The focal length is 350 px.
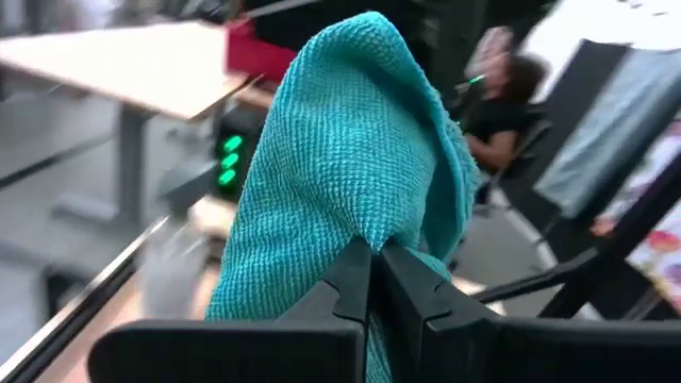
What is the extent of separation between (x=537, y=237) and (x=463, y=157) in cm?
349.9

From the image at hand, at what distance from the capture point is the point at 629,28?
296.5 cm

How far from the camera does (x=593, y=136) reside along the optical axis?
2958mm

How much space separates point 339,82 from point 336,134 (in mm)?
20

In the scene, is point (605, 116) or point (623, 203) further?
point (605, 116)

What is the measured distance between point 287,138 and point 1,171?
8.409 feet

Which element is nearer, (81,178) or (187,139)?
(81,178)

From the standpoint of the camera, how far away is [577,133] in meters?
3.134

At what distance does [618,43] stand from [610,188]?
56.39 inches

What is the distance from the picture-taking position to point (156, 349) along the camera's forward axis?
35mm

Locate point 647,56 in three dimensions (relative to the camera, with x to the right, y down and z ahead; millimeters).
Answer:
(2425, -1096, 2715)

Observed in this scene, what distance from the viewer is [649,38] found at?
9.171 ft

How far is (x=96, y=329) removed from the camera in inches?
18.33

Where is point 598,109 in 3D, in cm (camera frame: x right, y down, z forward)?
(224.0, -74.9, 298.6)

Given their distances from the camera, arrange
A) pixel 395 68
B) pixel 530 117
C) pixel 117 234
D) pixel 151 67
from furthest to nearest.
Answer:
pixel 530 117 > pixel 117 234 > pixel 151 67 > pixel 395 68

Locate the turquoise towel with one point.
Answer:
(367, 228)

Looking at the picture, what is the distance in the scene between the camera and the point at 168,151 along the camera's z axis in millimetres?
2543

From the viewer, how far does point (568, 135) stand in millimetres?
3216
